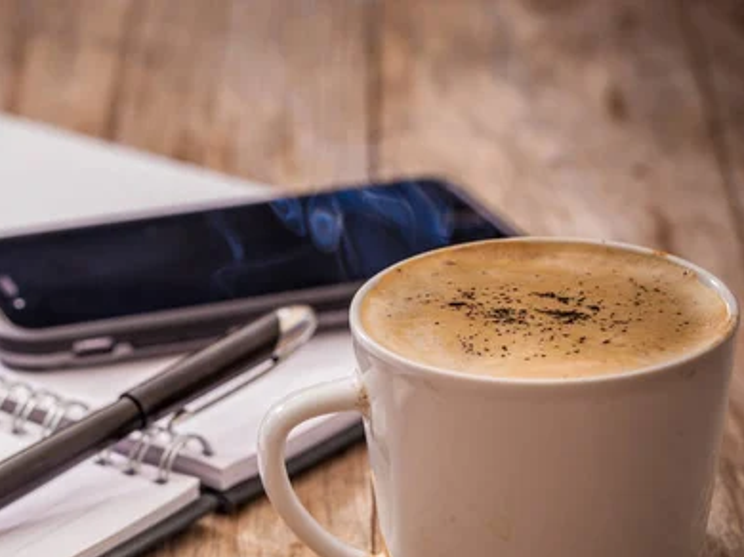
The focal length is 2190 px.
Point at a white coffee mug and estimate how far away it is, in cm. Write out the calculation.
Location: (525, 502)
Edges: (262, 479), (704, 517)
Size in the image = √((704 − 262)² + (517 − 479)²) = 444 px
Physical size ≈ 8.5 cm
Distance = focal length × physical size ÷ size in the image = 2190 × 8.5 ÷ 444 = 41.9 cm
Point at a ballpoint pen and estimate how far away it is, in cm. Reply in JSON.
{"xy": [73, 443], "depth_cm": 49.0}
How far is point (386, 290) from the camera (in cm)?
44.7
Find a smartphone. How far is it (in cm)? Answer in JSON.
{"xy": [195, 269], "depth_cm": 57.9}
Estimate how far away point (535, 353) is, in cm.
41.8
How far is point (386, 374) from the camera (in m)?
0.419
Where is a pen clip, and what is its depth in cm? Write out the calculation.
Location: (285, 348)
Edges: (168, 432), (315, 313)
Size in the image = √((315 − 168)² + (432 − 313)²) = 189 px
Physical size ≈ 4.6 cm
Distance = focal length × physical size ÷ size in the image = 2190 × 4.6 ÷ 189 = 53.3 cm
